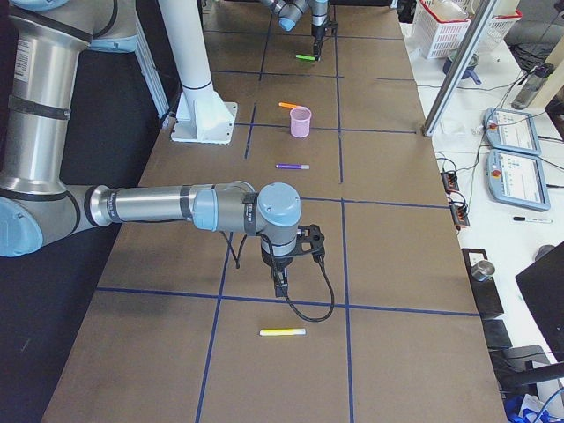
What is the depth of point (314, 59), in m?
1.769
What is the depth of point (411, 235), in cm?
115.5
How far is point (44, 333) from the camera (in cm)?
95.9
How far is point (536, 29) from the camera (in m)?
2.524
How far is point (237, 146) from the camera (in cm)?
140.3
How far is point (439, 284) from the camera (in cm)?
105.0
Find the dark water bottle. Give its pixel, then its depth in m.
(530, 84), 1.645 m
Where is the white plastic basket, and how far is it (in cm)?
(439, 25), 180.1 cm
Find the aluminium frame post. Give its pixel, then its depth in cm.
(428, 129), 141.3 cm
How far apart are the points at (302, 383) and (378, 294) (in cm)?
35.1
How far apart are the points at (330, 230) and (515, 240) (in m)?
0.739
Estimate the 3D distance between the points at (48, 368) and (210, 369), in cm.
51.9
